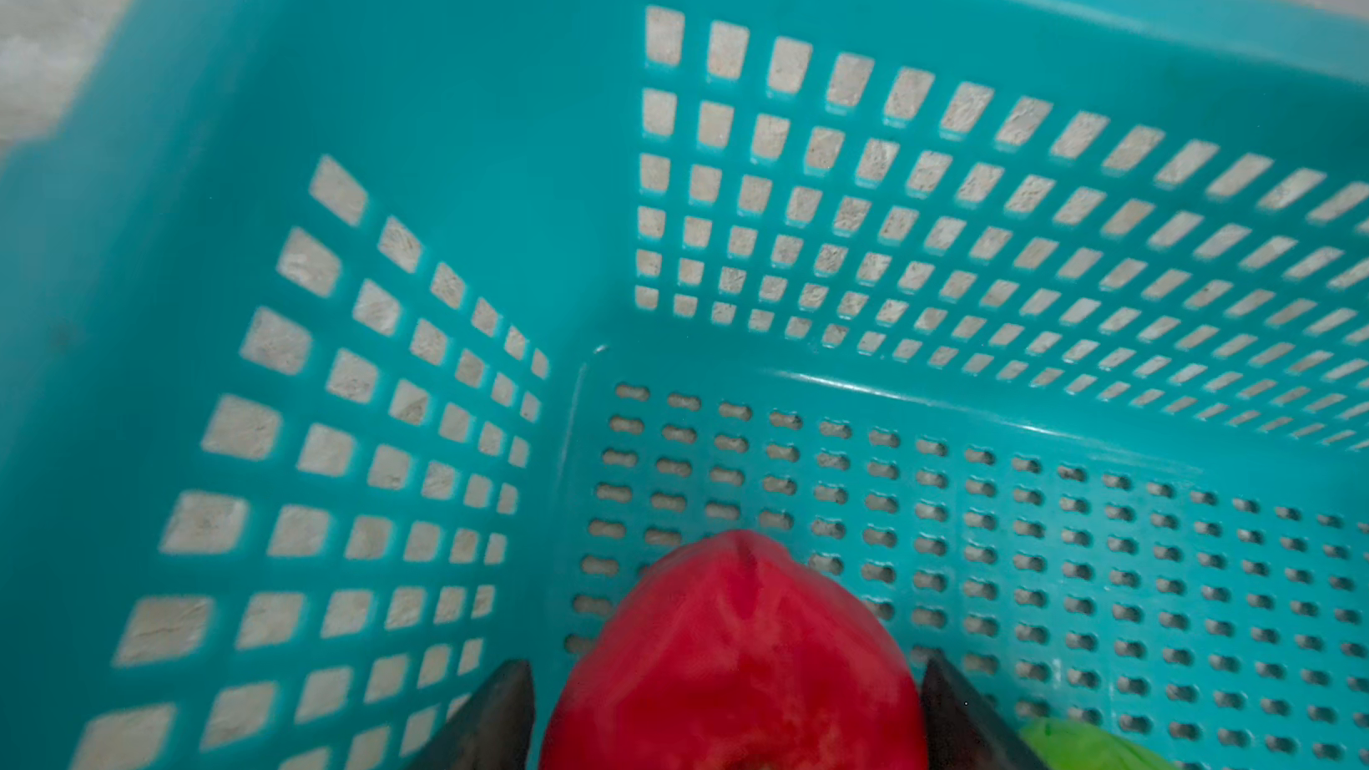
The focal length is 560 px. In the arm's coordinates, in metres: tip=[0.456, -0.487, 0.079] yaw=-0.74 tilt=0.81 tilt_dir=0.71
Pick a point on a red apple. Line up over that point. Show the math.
Red apple: at (731, 711)
Where the gripper would land: (729, 679)
Offset right in the image ≈ -0.001 m
Offset up in the image ≈ -0.001 m
Image right, in the arm's axes = (cos(yaw), sin(yaw)) = (cos(-0.74), sin(-0.74)) = (0.738, -0.674)
Image up, in the arm's axes = (-sin(yaw), cos(yaw)) = (0.674, 0.738)
Move = offset right × image right + offset up × image up = -0.001 × (0.738, -0.674) + (-0.001) × (0.674, 0.738) = (-0.001, 0.000) m
Target = tip + move = (0.456, -0.487) + (-0.001, 0.000) = (0.455, -0.487) m
Length of the move = √((-0.001)² + 0.000²) = 0.001 m
Already lined up (within 0.02 m)? 0.001 < 0.02, so yes
